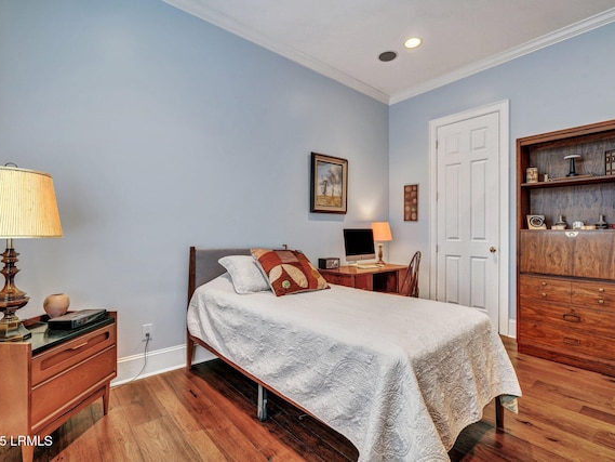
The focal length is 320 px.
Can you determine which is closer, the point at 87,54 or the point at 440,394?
the point at 440,394

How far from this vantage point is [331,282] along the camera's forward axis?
3.31 metres

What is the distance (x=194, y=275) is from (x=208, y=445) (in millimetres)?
1250

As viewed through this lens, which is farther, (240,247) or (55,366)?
(240,247)

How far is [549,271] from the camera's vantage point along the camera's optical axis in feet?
8.87

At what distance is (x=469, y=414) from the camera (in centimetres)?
143

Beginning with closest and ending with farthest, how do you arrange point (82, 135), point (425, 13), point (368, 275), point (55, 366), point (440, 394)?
1. point (440, 394)
2. point (55, 366)
3. point (82, 135)
4. point (425, 13)
5. point (368, 275)

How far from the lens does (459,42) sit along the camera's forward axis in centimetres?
303

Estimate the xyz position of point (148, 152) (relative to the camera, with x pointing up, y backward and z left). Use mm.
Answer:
(595, -2402, 1197)

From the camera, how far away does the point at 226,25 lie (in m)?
2.77

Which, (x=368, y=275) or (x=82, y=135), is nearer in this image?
(x=82, y=135)

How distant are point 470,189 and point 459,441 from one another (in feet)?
8.84

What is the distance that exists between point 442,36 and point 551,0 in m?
0.81

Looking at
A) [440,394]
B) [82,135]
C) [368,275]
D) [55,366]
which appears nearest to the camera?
[440,394]

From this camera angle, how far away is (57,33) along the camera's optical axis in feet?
6.74

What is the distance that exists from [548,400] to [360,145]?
306cm

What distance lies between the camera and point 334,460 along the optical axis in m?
1.50

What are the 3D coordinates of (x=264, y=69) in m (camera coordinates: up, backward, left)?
(1.55, -3.04, 0.41)

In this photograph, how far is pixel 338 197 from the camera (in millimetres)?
3690

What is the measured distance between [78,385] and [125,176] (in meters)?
1.36

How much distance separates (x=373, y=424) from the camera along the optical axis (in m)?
1.18

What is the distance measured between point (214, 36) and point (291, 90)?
2.80 ft

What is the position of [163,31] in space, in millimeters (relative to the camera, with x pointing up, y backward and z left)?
(1538, -2461, 1110)
